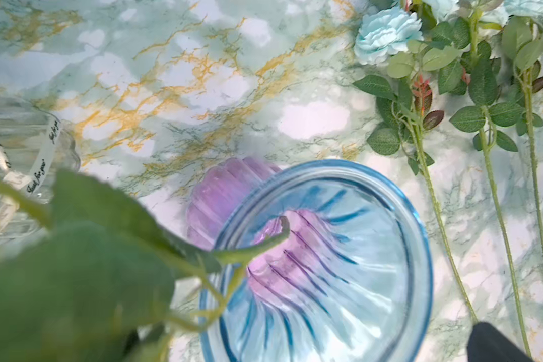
(1) Suppose someone mistakenly exchanged the positions of the green stem @ x=485, y=143 and the vase @ x=12, y=139. Would the green stem @ x=485, y=143 end up on the right or left of the vase @ x=12, y=139 from this camera's view?
A: left
B: right
Solution: A
(2) If a zoomed-in crop is centered on the vase @ x=12, y=139 and I want it on the green stem @ x=485, y=143 instead, which way do I slide the crop, left or right?
A: left
B: right
Solution: B
(3) To touch the vase @ x=12, y=139, would the camera have to travel farther than the green stem @ x=485, y=143 is from it?
A: yes
B: no
Solution: B
